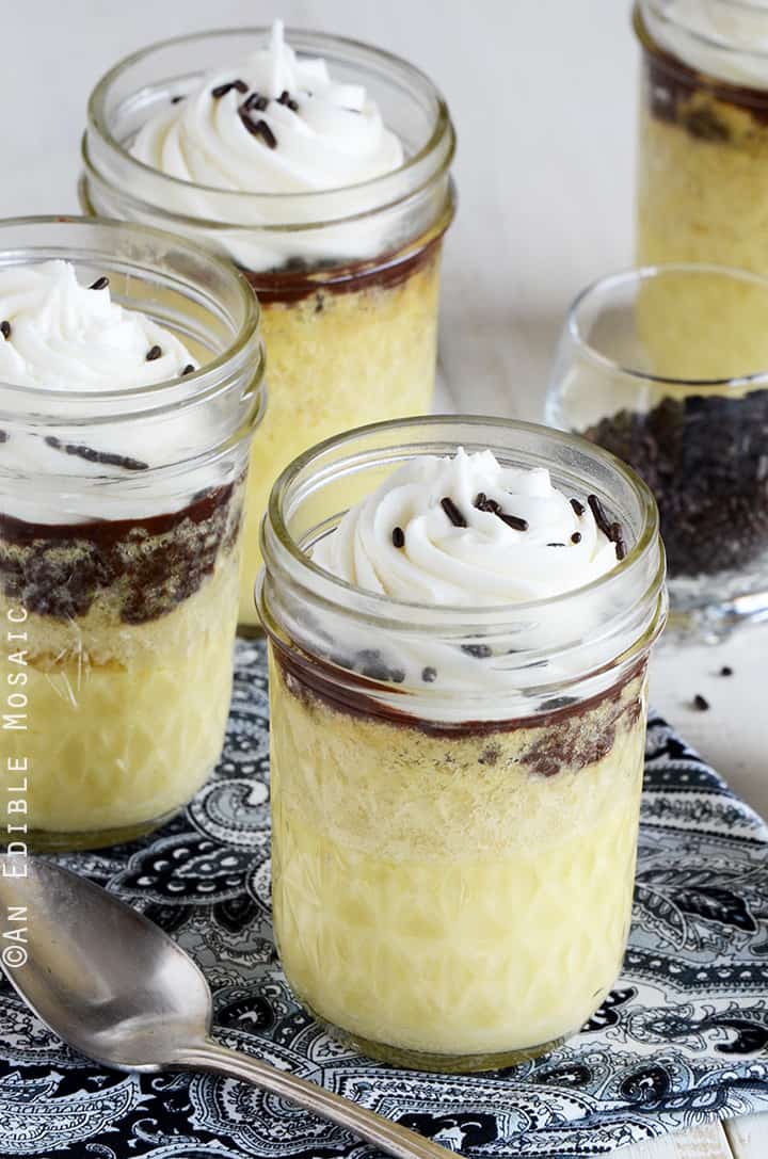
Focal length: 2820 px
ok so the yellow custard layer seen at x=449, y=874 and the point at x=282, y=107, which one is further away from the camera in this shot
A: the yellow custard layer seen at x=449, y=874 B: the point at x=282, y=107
B
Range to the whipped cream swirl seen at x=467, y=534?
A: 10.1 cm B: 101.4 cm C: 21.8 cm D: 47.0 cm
D
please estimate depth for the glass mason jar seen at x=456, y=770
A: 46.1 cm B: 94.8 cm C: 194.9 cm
A
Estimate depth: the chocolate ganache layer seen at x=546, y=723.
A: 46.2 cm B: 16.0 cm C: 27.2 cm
A
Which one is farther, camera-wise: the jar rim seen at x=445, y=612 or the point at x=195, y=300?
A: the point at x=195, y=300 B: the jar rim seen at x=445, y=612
A
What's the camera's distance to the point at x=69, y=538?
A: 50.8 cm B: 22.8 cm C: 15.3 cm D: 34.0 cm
A
